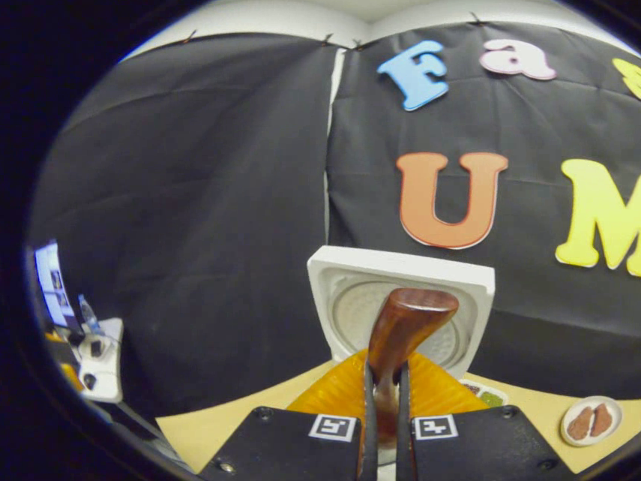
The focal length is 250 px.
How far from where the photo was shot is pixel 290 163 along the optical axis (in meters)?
0.71

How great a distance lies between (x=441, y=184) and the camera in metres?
0.56

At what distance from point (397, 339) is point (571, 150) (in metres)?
0.67

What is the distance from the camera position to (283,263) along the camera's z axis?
0.74 m

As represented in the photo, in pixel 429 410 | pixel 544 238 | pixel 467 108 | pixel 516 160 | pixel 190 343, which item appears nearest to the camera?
pixel 429 410

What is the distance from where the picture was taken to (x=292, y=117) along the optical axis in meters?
0.70

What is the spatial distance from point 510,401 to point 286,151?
987 mm

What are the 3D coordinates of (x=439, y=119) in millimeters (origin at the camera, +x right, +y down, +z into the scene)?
(299, -391, 531)

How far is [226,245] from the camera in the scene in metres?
0.81

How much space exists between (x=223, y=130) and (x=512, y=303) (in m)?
1.16

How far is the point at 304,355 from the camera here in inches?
30.61

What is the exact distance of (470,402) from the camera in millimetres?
62

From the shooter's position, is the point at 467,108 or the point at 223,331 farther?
the point at 223,331

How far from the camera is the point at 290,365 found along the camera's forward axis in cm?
79.9

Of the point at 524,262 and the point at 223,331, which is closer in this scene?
the point at 524,262

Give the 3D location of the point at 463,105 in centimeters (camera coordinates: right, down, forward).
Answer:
(36.1, -44.7, 48.8)

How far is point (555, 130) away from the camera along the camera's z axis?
1.054 feet

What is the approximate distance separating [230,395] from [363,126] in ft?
4.38

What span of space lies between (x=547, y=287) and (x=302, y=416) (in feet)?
2.00

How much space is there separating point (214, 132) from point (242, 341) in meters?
0.93

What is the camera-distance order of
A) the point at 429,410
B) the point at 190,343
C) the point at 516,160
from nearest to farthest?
1. the point at 429,410
2. the point at 516,160
3. the point at 190,343

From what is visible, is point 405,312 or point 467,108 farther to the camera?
point 467,108

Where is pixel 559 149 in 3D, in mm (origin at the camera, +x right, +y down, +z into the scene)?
(549, -281, 324)
